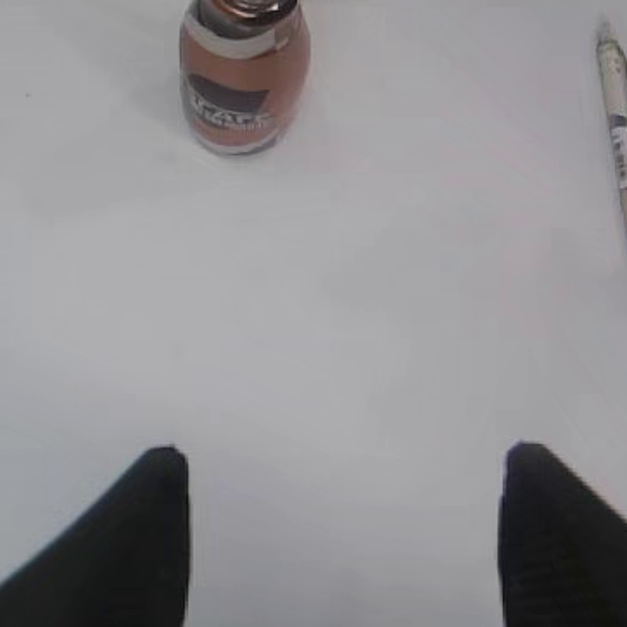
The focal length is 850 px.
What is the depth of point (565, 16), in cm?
47.8
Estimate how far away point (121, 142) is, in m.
0.43
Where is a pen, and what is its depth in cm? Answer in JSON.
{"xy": [612, 59], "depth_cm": 47.5}
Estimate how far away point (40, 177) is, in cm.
42.3
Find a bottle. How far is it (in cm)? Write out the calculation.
Location: (244, 33)
Edges: (183, 25), (304, 25)
Size in the image = 304 - 183 = 121 px
Real size ≈ 4.9 cm
Depth = focal length * real size / size in the image = 850 * 4.9 / 121 = 34.4 cm
